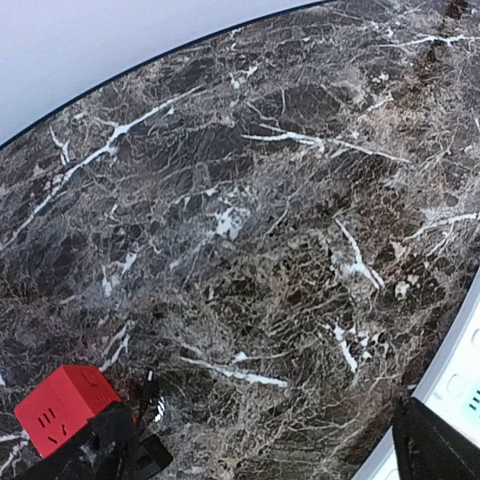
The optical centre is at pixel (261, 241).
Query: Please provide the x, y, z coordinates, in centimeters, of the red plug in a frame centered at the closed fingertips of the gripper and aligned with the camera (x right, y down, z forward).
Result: [-12.4, 4.6, 9.3]
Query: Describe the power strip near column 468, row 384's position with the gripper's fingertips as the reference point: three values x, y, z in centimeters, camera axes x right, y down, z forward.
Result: [15.6, 5.5, 12.2]
